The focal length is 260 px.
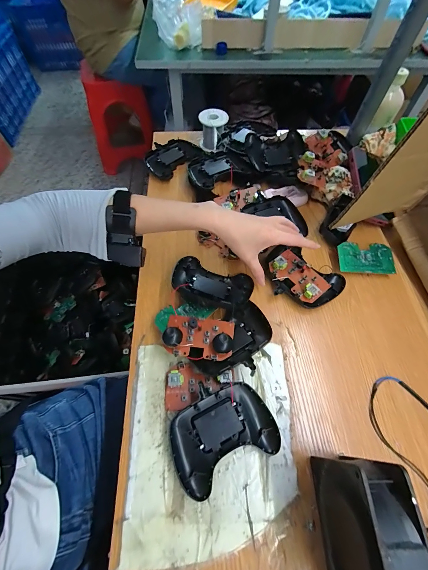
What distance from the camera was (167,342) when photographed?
33.5 cm

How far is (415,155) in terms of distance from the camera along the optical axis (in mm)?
311

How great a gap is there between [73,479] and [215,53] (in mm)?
1157

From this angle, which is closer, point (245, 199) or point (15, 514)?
point (15, 514)

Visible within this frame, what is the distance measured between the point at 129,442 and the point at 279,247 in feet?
1.158

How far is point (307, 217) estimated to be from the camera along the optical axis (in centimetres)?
50.1

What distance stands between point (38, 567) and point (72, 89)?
272.2cm

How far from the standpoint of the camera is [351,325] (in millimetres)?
392

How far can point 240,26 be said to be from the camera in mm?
816

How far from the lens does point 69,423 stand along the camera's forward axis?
1.330ft

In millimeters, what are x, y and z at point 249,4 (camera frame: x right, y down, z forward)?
(140, -1098, 1008)

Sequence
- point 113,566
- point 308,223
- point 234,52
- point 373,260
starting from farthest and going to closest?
point 234,52 → point 308,223 → point 373,260 → point 113,566

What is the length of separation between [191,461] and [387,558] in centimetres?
18.9

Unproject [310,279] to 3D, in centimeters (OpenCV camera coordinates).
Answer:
(15.2, -0.9, 40.7)

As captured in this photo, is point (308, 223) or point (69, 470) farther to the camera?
point (308, 223)

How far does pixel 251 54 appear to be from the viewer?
0.833m

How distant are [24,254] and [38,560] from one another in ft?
1.092

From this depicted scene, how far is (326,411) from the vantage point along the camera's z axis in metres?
0.337

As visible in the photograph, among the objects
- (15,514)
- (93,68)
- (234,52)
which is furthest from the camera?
(93,68)

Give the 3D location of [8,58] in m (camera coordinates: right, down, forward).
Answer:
(-1.314, -1.453, 1.652)

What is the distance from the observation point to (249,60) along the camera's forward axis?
83.7cm

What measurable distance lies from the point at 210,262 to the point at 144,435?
0.899 feet

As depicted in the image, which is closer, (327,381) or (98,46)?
(327,381)
